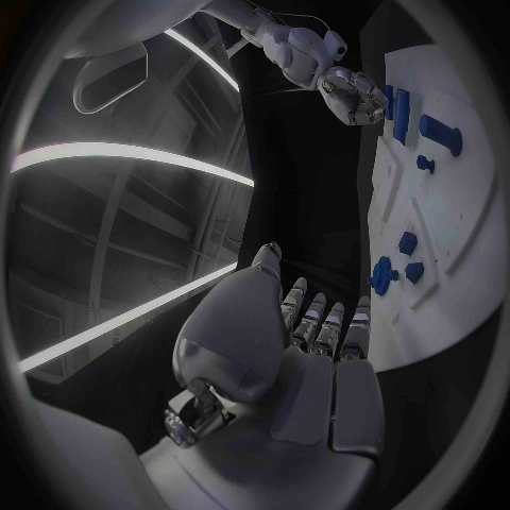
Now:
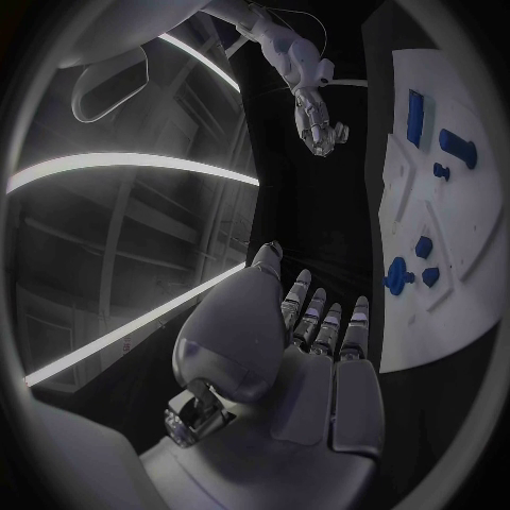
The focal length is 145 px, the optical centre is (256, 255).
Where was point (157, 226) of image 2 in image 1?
[151, 221]
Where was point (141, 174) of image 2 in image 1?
[138, 167]
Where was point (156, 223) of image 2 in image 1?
[150, 217]
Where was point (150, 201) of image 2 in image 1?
[145, 195]
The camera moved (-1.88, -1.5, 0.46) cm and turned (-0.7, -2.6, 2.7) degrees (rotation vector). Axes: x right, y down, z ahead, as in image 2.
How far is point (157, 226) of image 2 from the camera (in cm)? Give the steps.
In image 1: (151, 221)
Lens distortion: too large to triangulate
Depth by eye ≈ 180.7 cm
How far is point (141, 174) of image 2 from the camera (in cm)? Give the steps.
In image 1: (138, 167)
Lens distortion: too large to triangulate
Depth by eye ≈ 149.8 cm
